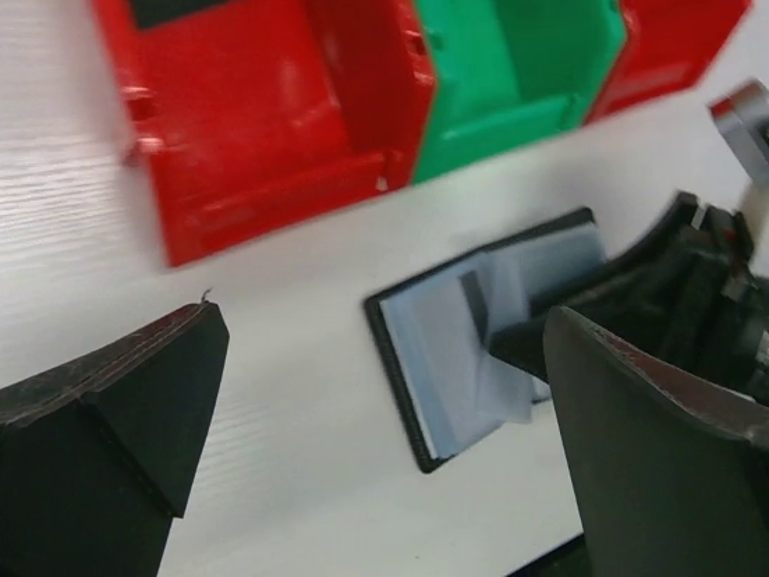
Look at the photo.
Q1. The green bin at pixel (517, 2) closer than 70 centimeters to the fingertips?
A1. Yep

